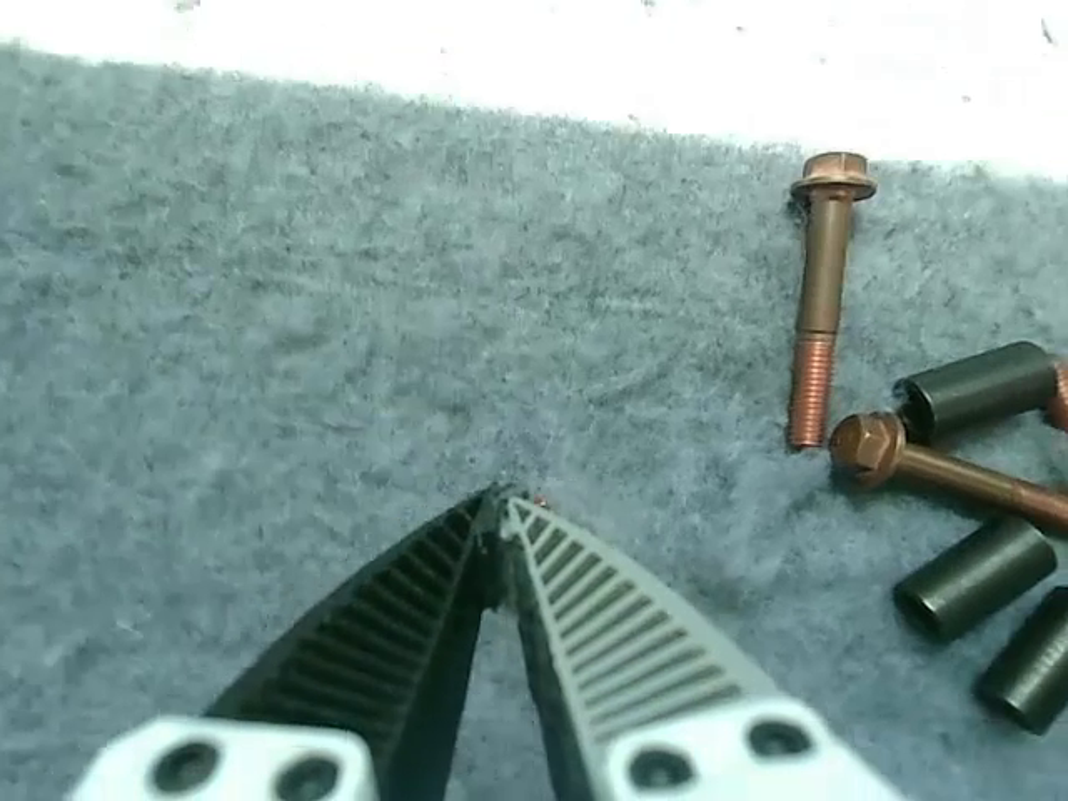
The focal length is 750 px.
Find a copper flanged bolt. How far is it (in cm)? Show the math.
Pixel: (836, 182)
Edge pixels: (789, 403), (841, 152)
Apparent size = √((841 - 789)² + (403 - 152)²) = 256 px
Actual size ≈ 6.4 cm
Distance from the camera = focal length × actual size / apparent size = 750 × 6.4 / 256 = 18.8 cm
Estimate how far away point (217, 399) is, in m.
0.186
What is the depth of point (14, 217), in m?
0.187
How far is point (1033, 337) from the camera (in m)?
0.204
